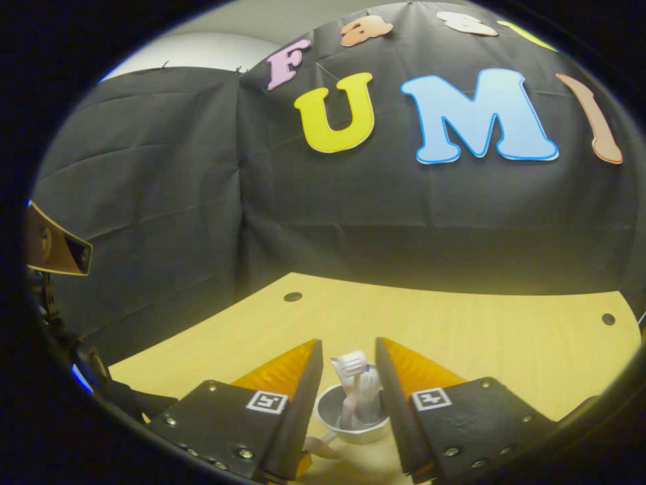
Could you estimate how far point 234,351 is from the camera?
1.231 feet

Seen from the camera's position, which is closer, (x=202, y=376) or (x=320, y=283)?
(x=202, y=376)

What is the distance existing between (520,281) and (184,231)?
3.774 ft

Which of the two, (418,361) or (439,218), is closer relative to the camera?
(418,361)

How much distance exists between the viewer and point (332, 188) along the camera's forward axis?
693 mm

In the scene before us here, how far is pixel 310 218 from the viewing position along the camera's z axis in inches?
30.70

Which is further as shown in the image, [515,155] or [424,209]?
[424,209]

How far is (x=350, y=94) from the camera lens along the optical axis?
55.0cm

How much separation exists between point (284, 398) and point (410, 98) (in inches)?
27.29

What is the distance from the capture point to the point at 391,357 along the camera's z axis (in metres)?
0.107

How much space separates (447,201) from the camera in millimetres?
459

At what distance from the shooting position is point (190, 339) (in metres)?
0.425

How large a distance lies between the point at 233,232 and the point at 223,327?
55.7 cm

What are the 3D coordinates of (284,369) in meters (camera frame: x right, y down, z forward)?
(-0.023, 0.078, 0.098)

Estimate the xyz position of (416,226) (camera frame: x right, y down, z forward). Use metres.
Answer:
(0.249, -0.049, 0.536)

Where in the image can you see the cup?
(348, 420)

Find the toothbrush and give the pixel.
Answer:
[351,366]

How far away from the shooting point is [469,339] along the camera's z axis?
0.290 meters

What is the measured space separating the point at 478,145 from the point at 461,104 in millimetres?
136
